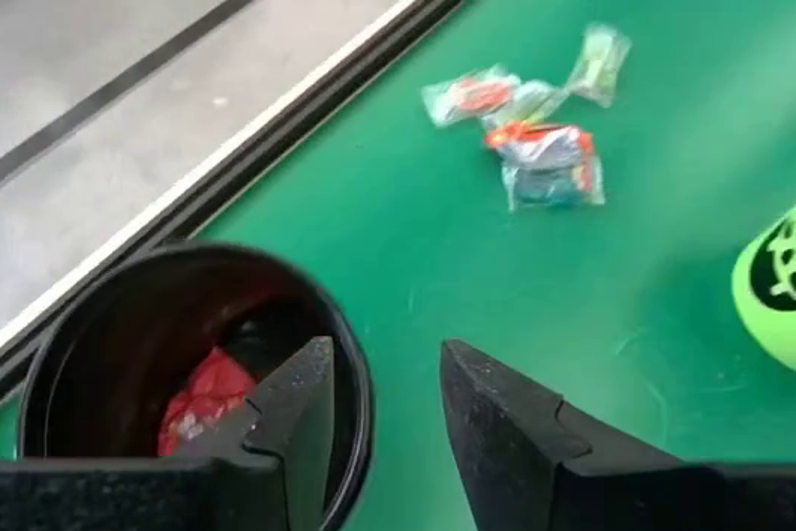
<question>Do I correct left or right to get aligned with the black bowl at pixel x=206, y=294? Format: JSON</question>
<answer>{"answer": "left"}</answer>
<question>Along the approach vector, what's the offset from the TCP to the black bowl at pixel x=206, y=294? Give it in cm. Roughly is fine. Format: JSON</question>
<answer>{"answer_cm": 15}</answer>
